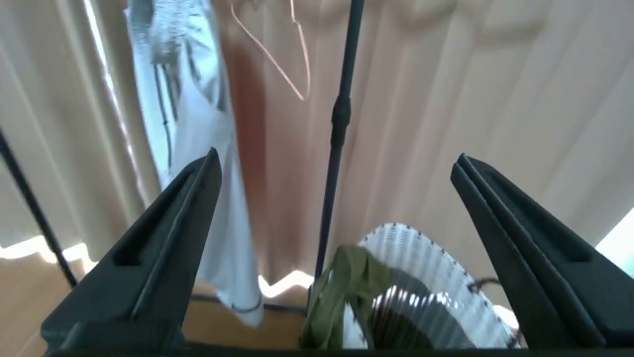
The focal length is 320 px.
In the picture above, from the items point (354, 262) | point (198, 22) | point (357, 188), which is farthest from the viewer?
point (357, 188)

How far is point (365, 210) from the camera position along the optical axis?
936mm

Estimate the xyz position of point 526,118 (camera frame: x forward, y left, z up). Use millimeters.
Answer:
(769, -511, 146)

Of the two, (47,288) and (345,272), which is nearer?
(345,272)

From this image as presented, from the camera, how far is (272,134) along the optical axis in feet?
2.575

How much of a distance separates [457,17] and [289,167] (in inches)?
19.99

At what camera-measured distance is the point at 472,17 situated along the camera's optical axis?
638 millimetres

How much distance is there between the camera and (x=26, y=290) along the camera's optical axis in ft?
3.424

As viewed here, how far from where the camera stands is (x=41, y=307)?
102.4 cm

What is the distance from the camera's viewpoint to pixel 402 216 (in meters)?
0.956

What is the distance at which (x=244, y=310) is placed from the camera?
0.793 metres

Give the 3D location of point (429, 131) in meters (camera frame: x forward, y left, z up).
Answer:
(0.788, -0.280, 0.116)

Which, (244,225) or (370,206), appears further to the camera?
(370,206)

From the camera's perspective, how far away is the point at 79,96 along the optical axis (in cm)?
71.3

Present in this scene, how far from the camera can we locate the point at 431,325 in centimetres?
85.1

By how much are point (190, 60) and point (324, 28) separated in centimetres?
35.1

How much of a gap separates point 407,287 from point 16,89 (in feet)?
3.539

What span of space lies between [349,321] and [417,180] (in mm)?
441

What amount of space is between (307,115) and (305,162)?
0.136 meters

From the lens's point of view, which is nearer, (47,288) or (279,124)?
(279,124)

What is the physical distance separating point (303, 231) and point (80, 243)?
0.742 meters

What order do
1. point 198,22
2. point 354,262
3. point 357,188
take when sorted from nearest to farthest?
1. point 198,22
2. point 354,262
3. point 357,188

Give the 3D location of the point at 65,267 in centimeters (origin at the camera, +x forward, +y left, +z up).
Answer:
(104.7, 83.0, -29.4)
